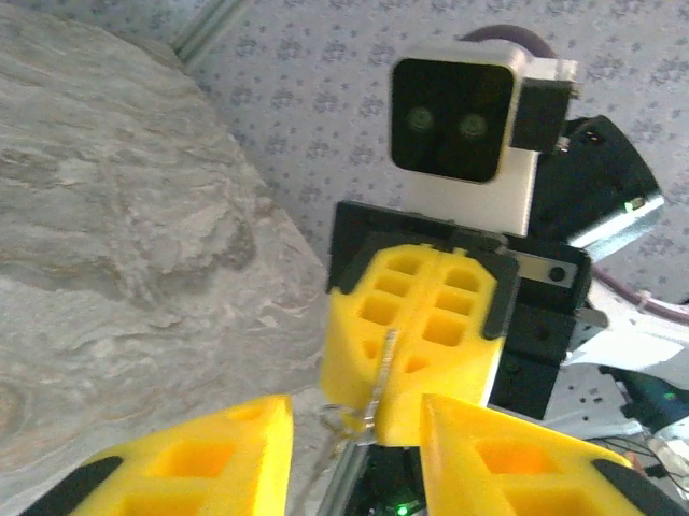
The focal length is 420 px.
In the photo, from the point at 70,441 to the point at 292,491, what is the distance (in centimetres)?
24.2

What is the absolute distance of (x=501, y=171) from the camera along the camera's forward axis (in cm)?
15.1

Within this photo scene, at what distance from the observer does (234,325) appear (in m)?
0.532

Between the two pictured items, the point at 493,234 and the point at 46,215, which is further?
the point at 46,215

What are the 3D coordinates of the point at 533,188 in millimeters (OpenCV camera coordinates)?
(95, -36, 217)

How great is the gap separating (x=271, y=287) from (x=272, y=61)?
436 millimetres

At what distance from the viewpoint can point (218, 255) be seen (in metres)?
0.574

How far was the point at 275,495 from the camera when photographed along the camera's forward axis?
7.4 centimetres

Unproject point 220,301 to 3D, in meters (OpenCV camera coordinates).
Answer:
(-0.164, 0.054, 0.533)

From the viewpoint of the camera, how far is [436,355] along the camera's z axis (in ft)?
0.357

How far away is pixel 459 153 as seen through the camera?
0.495 feet

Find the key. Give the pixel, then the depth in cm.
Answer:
(378, 378), 10.2 cm

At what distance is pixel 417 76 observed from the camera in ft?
0.462

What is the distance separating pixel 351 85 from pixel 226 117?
26.5 cm

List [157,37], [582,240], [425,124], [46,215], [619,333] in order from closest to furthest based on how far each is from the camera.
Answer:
[425,124], [582,240], [619,333], [46,215], [157,37]

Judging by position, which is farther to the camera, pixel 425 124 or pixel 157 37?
pixel 157 37

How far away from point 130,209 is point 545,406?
48.3 cm

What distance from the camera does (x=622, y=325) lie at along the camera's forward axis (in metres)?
0.300
